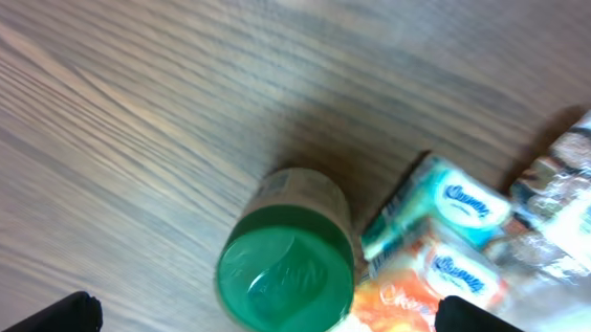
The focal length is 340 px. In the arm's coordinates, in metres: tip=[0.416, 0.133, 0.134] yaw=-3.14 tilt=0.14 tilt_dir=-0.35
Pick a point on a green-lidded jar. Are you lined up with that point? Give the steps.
Green-lidded jar: at (285, 265)
Spot straight below the gripper: (294, 210)
Gap right in the image ≈ -0.003 m
Gap up in the image ≈ -0.021 m
Image right, in the arm's axes = (cos(yaw), sin(yaw)) = (cos(-3.14), sin(-3.14)) = (-1.000, -0.002)
Image up, in the arm's axes = (-sin(yaw), cos(yaw)) = (0.002, -1.000)
Move = gap right · image right + gap up · image up = -0.003 · (-1.000, -0.002) + (-0.021) · (0.002, -1.000) = (0.003, 0.021) m
New position = tip + move = (0.416, 0.133) + (0.003, 0.021) = (0.419, 0.154) m
Length of the move = √(0.003² + 0.021²) = 0.021 m
Lined up (within 0.02 m)? 0.021 ≥ 0.02, so no
